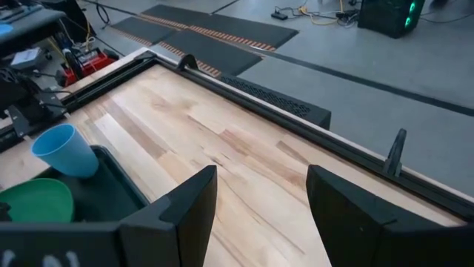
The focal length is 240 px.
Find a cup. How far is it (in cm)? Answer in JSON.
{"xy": [61, 148], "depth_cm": 42.3}
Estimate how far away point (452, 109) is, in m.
1.522
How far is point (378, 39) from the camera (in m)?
2.237
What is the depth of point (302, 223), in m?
0.366
